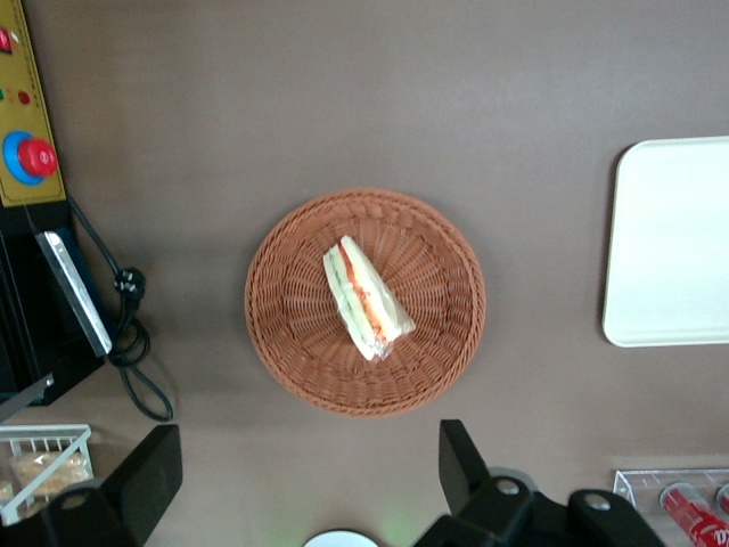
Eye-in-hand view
1. Out of the sandwich and the round reddish-brown wicker basket at (424, 259), which is bigger in real life?
[1] the sandwich
[2] the round reddish-brown wicker basket
2
2. The spot occupied by the sandwich at (376, 319) is where the round reddish-brown wicker basket at (424, 259) needs to end up; what move in the camera's left/right, up/down and forward/back directions gets it there?
[1] left: 63 mm / up: 69 mm / back: 85 mm
[2] left: 63 mm / down: 69 mm / back: 85 mm
[3] right: 63 mm / up: 69 mm / back: 85 mm
[4] right: 63 mm / down: 69 mm / back: 85 mm
2
